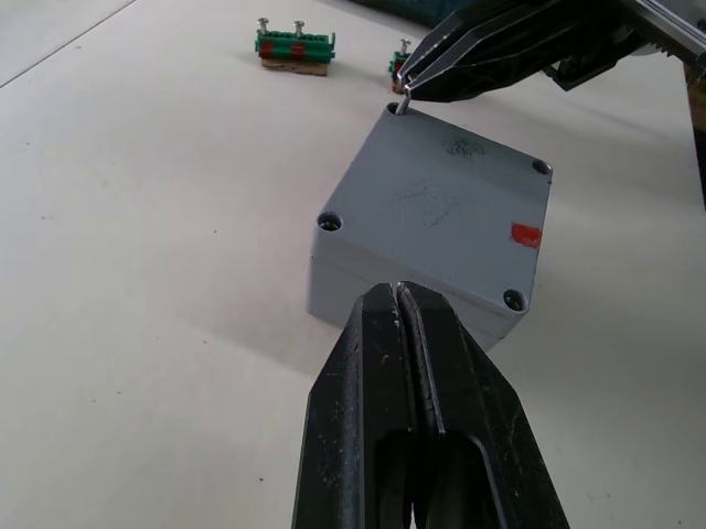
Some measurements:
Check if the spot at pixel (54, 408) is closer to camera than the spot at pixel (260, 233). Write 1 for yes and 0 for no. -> 1
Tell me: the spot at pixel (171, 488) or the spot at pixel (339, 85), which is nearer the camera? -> spot at pixel (171, 488)
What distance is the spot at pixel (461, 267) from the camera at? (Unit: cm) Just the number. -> 13.9
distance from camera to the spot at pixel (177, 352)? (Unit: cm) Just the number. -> 16.5
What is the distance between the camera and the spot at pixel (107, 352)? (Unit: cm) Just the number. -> 16.1
